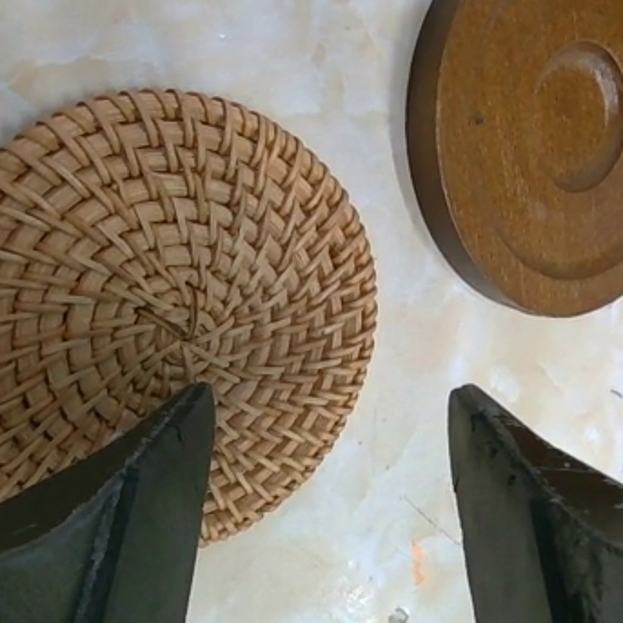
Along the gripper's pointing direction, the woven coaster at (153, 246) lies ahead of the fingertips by 21 mm.
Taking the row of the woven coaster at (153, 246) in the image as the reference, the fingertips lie below it.
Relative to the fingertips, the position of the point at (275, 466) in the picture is lower.
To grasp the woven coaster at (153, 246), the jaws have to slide left.
